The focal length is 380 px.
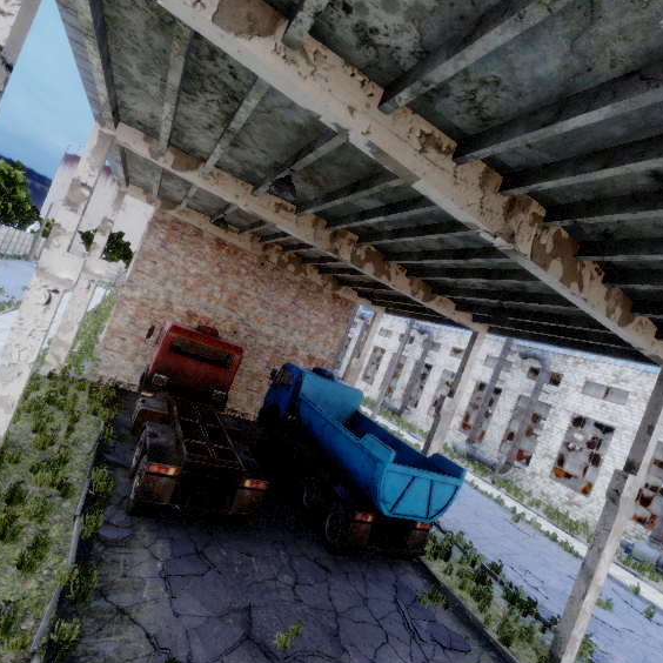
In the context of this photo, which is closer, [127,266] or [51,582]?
[51,582]

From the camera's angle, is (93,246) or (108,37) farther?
(93,246)

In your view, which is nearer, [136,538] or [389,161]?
[389,161]

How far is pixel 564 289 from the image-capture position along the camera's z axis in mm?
6778

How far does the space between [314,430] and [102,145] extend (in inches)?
385

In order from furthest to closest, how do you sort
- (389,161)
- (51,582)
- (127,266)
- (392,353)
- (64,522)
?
(127,266) → (392,353) → (64,522) → (51,582) → (389,161)

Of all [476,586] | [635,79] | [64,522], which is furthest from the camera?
[476,586]

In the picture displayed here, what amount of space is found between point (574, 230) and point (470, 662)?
29.1 ft

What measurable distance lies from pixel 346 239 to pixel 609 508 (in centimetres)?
962

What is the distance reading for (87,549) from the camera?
685cm

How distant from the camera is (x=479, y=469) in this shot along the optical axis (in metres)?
29.7

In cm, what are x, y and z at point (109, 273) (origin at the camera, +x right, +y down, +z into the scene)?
(-3999, -1047, 6810)

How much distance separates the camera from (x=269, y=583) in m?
7.82

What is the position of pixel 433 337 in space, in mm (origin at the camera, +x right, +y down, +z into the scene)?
(11176, 732, 41270)

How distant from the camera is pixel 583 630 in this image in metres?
8.94

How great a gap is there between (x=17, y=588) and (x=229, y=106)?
26.8 ft

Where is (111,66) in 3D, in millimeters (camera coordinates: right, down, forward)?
(-3536, -4252, 6097)

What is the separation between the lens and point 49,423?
35.5 feet

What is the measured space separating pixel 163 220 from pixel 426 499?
14.5 m

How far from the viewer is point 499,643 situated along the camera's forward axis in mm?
8585

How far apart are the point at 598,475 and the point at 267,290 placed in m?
24.8

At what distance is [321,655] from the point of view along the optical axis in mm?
6540

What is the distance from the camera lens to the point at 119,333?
15.8 metres
